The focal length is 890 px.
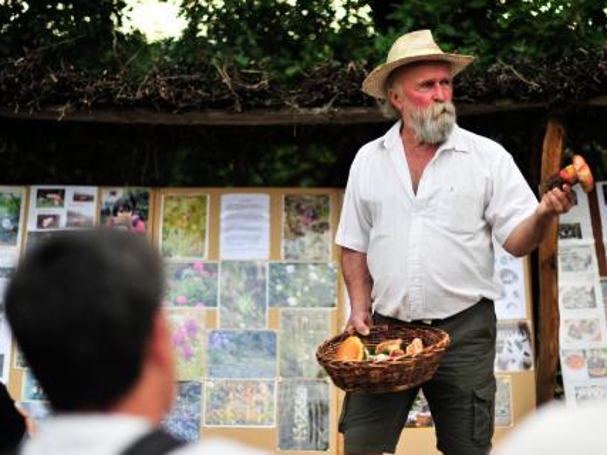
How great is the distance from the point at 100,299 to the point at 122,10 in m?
5.82

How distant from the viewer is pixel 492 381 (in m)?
4.01

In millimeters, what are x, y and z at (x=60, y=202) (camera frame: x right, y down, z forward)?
(-1635, -168, 6105)

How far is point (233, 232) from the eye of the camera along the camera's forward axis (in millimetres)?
5976

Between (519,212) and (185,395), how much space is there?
278 cm

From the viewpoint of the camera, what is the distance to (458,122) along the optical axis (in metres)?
5.76

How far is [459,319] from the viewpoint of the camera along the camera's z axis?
13.1 ft

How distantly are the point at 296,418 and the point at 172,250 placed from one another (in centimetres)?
138

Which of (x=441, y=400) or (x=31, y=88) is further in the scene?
(x=31, y=88)

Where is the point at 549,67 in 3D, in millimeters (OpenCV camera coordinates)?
(1446, -941, 5188)

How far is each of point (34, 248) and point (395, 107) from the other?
127 inches

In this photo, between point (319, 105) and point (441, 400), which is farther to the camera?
point (319, 105)

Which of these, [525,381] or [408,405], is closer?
[408,405]

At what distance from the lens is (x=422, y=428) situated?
5587 millimetres

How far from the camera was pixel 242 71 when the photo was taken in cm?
549

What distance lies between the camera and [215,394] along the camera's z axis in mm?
5754

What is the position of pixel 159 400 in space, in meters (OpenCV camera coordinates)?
(-0.24, 0.28, 1.48)

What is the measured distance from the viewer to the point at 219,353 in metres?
5.80

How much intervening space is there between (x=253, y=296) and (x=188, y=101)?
135 cm

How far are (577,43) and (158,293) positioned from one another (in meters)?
5.08

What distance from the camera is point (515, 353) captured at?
5638 millimetres
